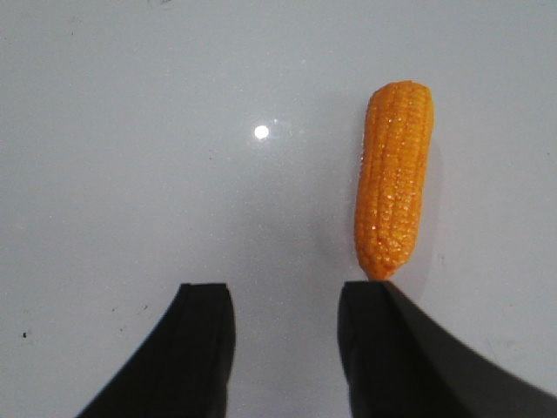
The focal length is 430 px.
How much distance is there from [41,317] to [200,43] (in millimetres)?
252

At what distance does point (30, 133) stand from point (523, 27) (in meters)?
0.409

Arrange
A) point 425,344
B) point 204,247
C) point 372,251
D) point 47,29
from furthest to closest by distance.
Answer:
1. point 47,29
2. point 204,247
3. point 372,251
4. point 425,344

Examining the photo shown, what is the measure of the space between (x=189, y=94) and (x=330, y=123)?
0.121 meters

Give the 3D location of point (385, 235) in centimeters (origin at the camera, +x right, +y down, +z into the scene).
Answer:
(6.4, 2.1, 25.2)

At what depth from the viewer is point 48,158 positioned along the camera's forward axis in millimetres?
353

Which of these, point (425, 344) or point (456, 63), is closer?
point (425, 344)

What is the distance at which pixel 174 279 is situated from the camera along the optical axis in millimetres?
300

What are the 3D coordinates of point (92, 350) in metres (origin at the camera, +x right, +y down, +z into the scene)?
(-0.123, 0.101, 0.290)

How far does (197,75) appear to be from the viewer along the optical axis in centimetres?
36.5

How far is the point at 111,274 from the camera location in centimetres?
30.7

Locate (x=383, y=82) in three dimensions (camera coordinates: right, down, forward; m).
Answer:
(0.084, -0.091, 0.336)

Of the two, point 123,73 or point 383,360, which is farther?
point 123,73

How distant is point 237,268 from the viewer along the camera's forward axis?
29.6 centimetres

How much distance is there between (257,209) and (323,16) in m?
0.182

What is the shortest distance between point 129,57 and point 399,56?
233 mm

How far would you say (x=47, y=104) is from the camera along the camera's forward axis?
376 millimetres

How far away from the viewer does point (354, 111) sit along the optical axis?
33.0 centimetres

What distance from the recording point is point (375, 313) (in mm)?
101

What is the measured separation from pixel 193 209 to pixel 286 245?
76mm

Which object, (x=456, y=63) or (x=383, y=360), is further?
(x=456, y=63)

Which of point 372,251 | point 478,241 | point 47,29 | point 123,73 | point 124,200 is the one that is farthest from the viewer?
point 47,29

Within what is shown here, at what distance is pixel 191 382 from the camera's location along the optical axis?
7.8 centimetres
